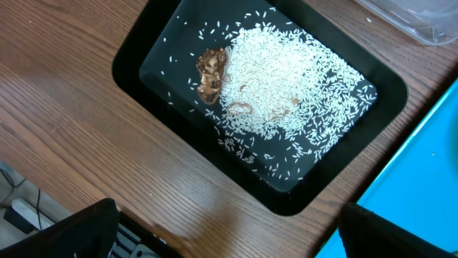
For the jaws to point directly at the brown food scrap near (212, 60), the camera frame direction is up.
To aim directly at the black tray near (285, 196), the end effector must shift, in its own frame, down.
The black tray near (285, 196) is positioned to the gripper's right.
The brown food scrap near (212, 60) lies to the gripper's left.
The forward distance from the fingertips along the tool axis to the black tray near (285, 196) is 153 mm.
